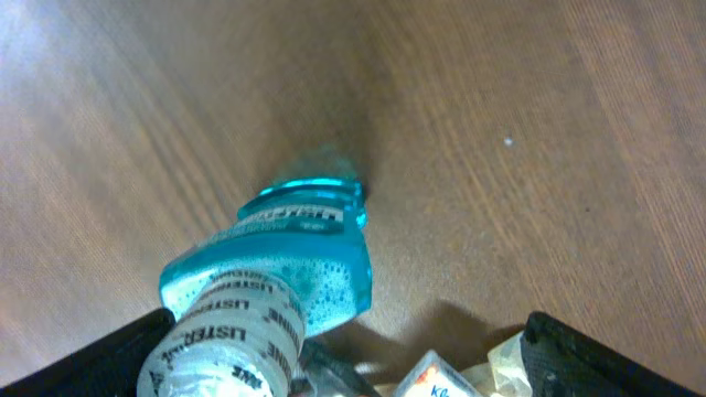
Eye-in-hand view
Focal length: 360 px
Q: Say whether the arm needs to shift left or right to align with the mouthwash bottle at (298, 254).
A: Left
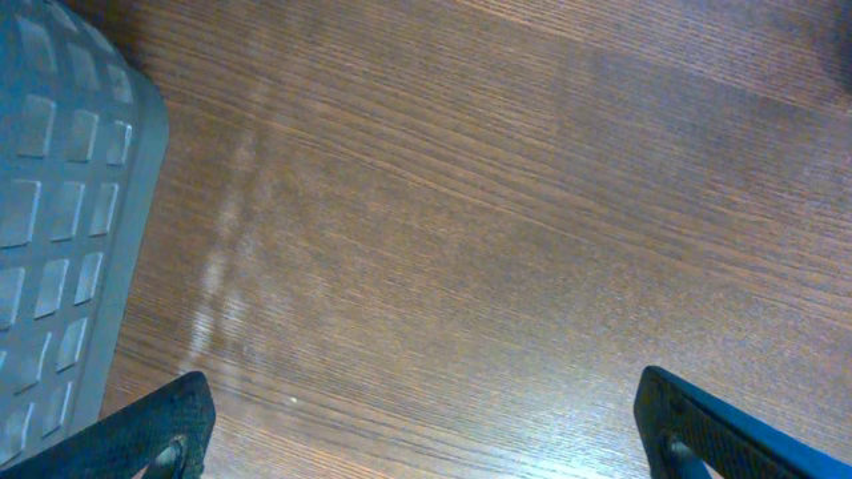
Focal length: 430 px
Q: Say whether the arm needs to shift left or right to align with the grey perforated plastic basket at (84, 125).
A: Left
